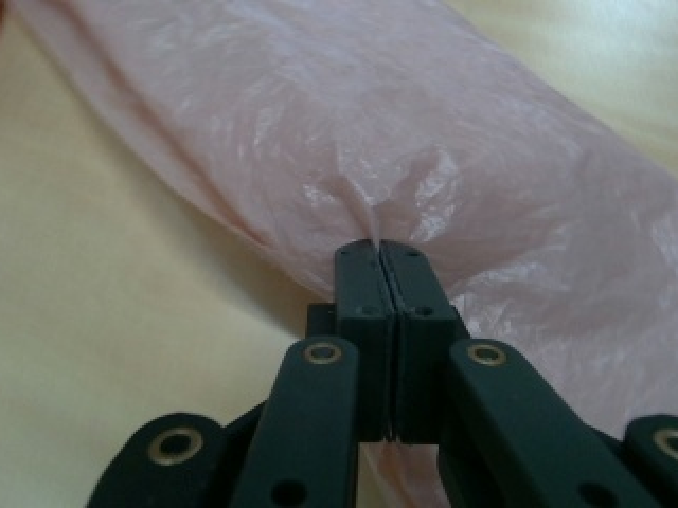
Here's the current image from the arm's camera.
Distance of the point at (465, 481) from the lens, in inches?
Around 2.7 in
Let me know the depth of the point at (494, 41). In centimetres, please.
Around 18.4 cm
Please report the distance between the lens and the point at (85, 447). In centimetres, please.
Around 13.5 cm
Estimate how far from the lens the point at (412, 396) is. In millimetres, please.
Around 79 mm
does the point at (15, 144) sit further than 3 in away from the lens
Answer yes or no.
Yes
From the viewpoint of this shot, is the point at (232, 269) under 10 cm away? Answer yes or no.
No
